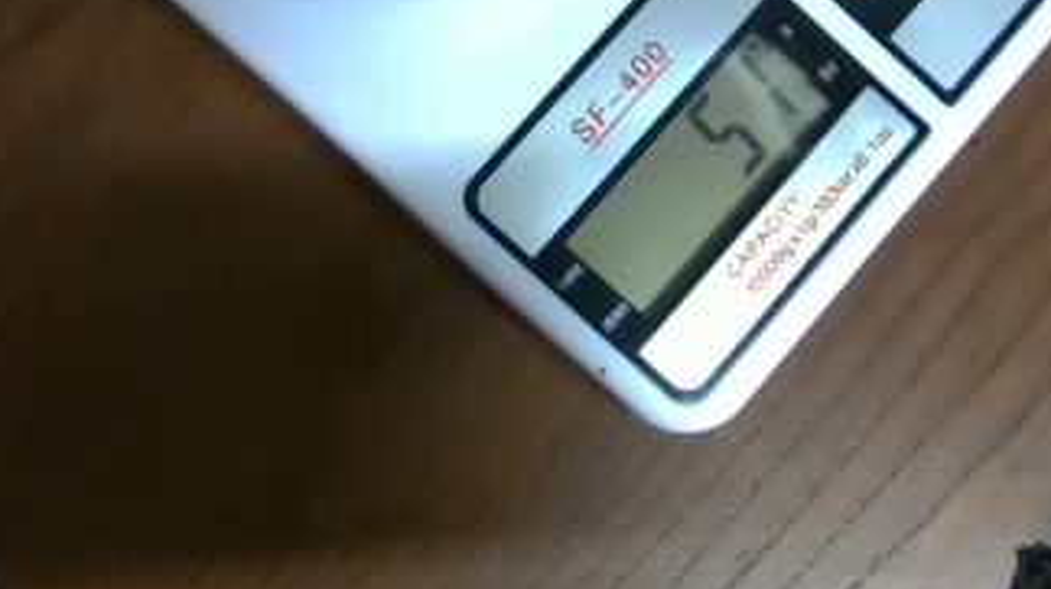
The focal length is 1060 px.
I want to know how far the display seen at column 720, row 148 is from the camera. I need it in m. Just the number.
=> 0.181
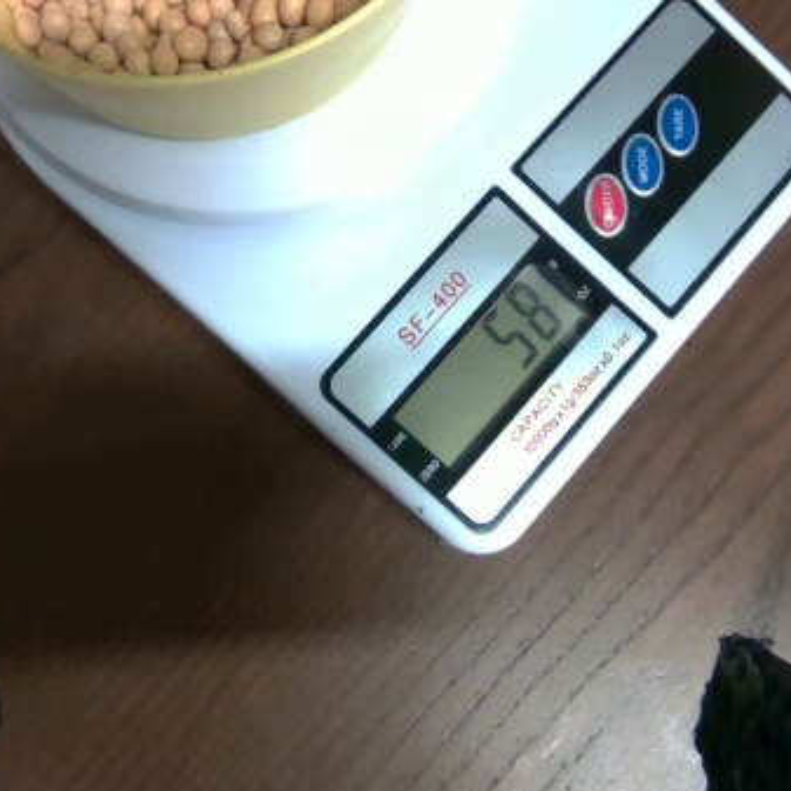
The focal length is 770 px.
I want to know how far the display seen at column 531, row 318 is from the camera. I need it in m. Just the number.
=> 0.183
